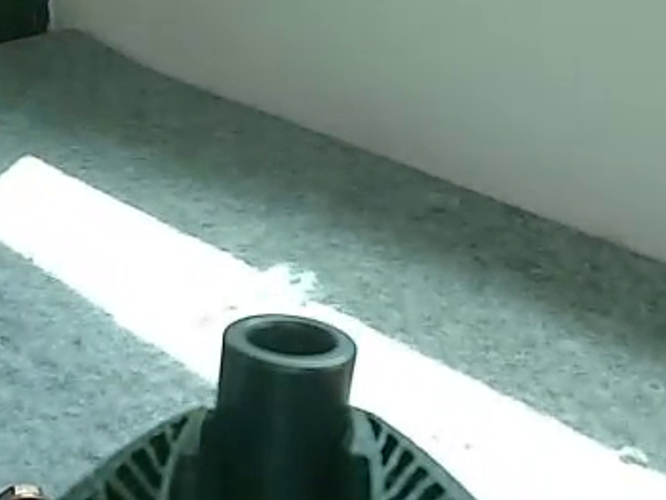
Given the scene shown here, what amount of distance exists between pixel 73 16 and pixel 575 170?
470 millimetres

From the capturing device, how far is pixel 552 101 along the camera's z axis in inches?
19.53

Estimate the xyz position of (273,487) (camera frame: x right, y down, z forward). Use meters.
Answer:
(-0.008, 0.033, 0.117)

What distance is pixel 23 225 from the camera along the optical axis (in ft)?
1.484

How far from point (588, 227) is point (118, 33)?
1.392ft

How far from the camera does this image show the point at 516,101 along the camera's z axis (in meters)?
0.510

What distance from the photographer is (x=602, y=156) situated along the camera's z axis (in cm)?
48.8

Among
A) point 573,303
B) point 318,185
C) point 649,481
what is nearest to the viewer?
point 649,481

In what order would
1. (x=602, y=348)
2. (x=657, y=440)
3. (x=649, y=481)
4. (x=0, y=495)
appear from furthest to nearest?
1. (x=602, y=348)
2. (x=657, y=440)
3. (x=649, y=481)
4. (x=0, y=495)

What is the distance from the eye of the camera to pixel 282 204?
19.85 inches

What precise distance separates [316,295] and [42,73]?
0.370 m

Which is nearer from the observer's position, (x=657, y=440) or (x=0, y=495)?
(x=0, y=495)

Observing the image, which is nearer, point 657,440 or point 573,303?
point 657,440

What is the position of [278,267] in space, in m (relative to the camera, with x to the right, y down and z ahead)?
(-0.028, 0.009, 0.439)

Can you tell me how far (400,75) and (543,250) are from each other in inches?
6.05

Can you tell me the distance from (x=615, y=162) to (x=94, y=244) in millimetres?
288

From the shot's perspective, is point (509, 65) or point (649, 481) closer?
point (649, 481)

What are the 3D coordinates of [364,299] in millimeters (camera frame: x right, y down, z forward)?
(15, 24, 419)

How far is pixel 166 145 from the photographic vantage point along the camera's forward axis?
566 millimetres

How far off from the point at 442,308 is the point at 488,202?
13.3 centimetres

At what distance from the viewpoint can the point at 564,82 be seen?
488mm

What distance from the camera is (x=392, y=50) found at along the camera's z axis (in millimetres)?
553

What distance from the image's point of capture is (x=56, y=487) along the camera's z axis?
0.291m
